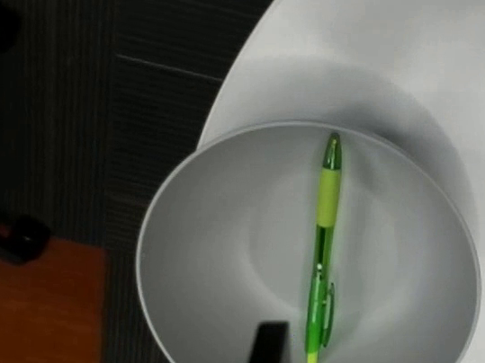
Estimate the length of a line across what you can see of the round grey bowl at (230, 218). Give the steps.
True size ≈ 17.1 cm
Edges: (150, 206), (470, 335)
Apparent size = √((470 - 150)² + (335 - 206)²) = 345 px
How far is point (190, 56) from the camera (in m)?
1.08
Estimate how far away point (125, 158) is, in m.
1.17
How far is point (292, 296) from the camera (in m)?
0.40
